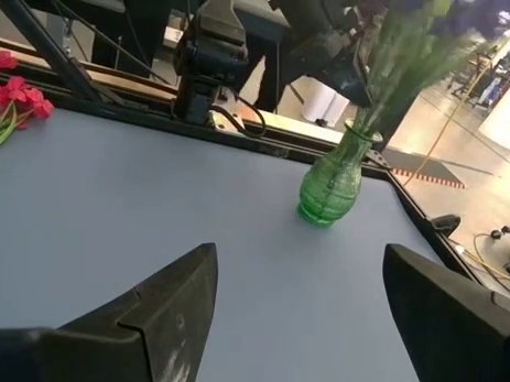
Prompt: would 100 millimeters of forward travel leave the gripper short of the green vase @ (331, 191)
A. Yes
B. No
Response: A

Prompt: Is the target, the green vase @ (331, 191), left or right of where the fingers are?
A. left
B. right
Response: B

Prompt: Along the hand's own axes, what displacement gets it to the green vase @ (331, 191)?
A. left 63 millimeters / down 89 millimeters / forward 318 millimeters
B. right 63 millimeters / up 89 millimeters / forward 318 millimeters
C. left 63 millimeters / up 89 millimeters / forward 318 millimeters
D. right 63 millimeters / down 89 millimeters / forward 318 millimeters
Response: D

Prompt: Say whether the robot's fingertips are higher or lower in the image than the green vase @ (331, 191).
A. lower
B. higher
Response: A

